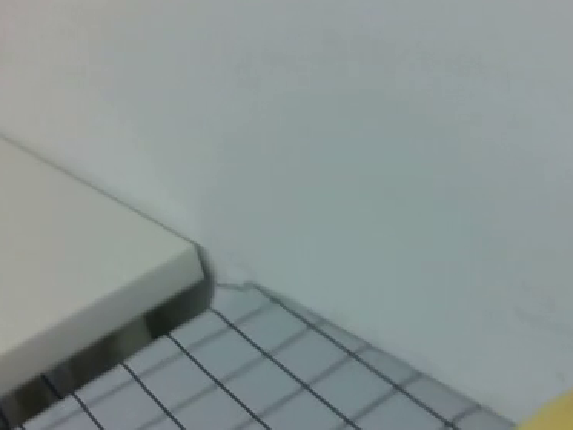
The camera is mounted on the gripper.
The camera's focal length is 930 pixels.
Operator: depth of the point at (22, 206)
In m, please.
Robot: ~0.890 metres.
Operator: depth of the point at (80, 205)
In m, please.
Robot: ~0.870 metres.
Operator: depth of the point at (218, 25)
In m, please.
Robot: ~0.595 metres.
